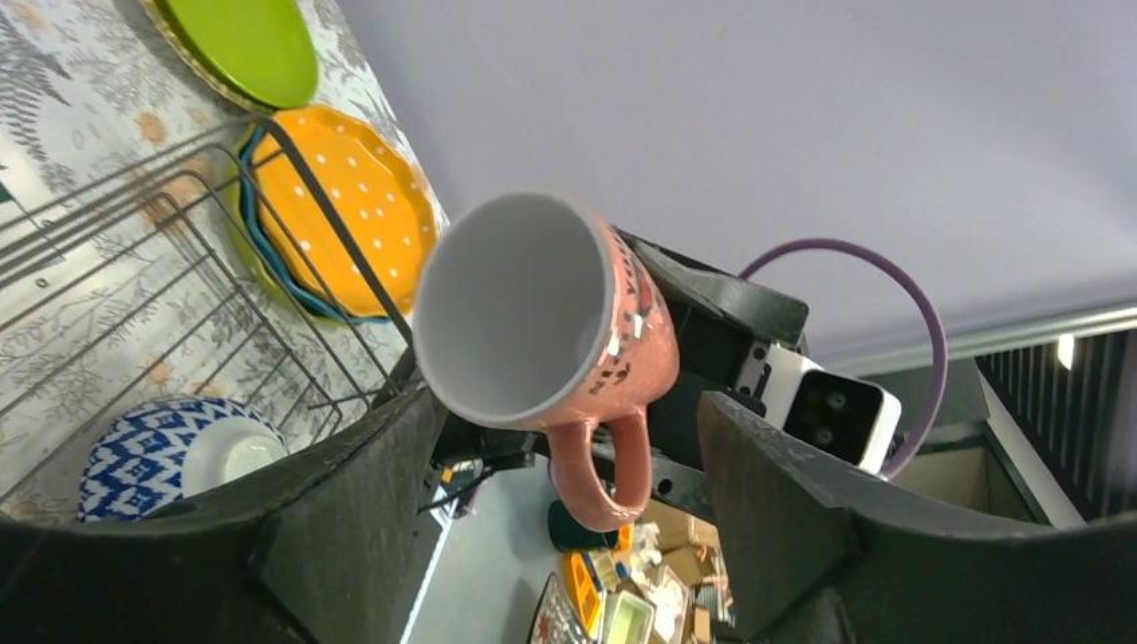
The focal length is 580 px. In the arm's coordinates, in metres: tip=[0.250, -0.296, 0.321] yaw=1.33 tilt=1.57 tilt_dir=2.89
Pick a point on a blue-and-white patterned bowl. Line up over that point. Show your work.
Blue-and-white patterned bowl: pixel (183, 443)
Going straight down, the gripper lands at: (562, 400)
Gap right in the picture ≈ 0.054 m, ignoring height (the point only appears left of the landing spot because of the viewpoint)
Gap up in the picture ≈ 0.065 m, ignoring height (the point only appears below the landing spot because of the viewpoint)
Picture right, in the arm's axes = (cos(yaw), sin(yaw)) = (cos(1.33), sin(1.33)) = (0.238, 0.971)
Picture up, in the arm's axes = (-sin(yaw), cos(yaw)) = (-0.971, 0.238)
Move = gap right × picture right + gap up × picture up = 0.054 × (0.238, 0.971) + 0.065 × (-0.971, 0.238) = (-0.050, 0.068) m
Target = tip + move = (0.250, -0.296) + (-0.050, 0.068) = (0.200, -0.228) m
Length of the move = √((-0.050)² + 0.068²) = 0.084 m
Lined up before moving (within 0.02 m)? 0.084 ≥ 0.02, so no
